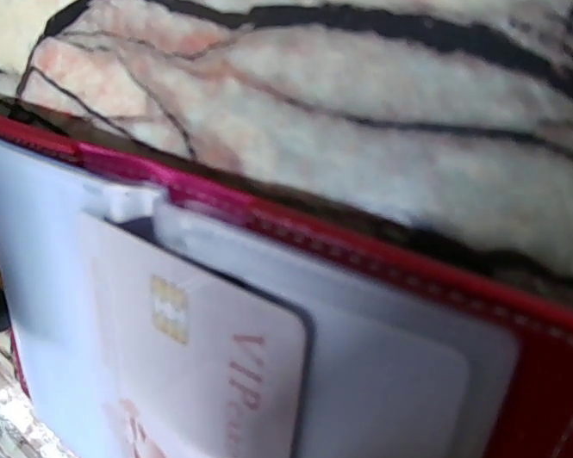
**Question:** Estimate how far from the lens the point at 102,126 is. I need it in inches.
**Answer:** The camera is 4.3 inches from the point at 102,126.

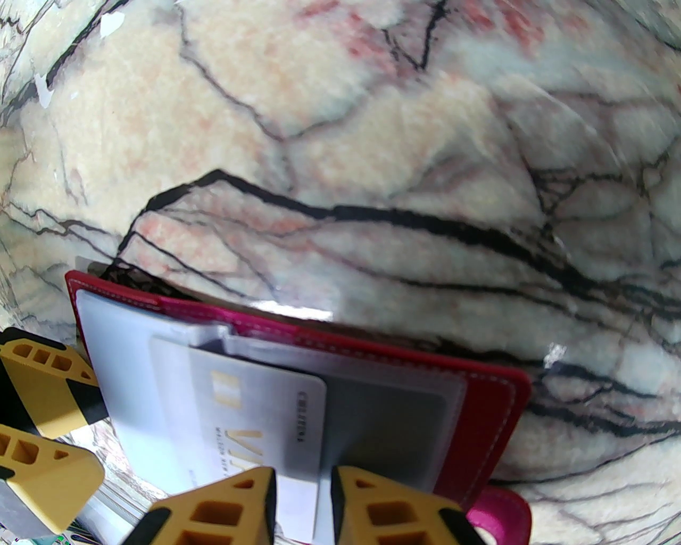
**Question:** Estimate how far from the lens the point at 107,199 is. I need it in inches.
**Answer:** The camera is 4.1 inches from the point at 107,199.

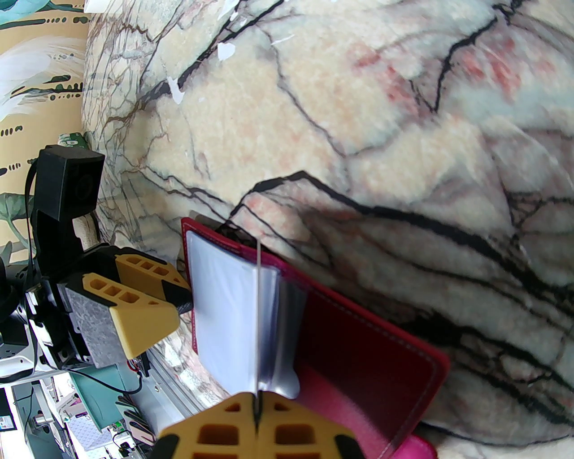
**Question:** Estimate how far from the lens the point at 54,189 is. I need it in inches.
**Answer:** The camera is 6.0 inches from the point at 54,189.

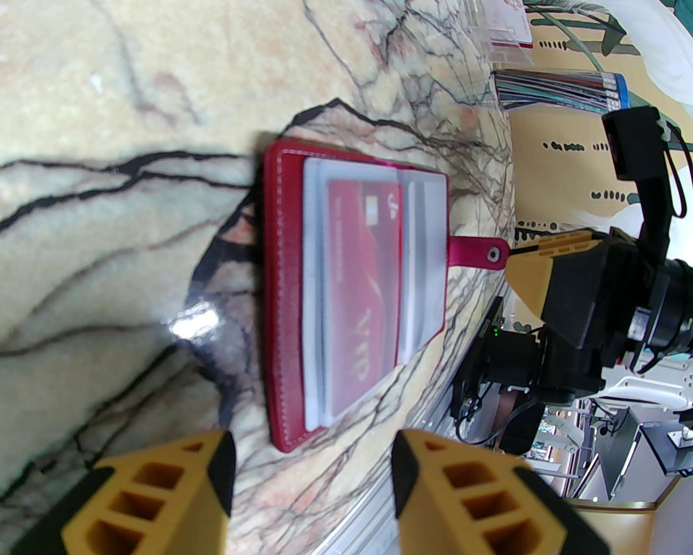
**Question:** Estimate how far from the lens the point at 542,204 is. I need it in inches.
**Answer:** The camera is 21.4 inches from the point at 542,204.

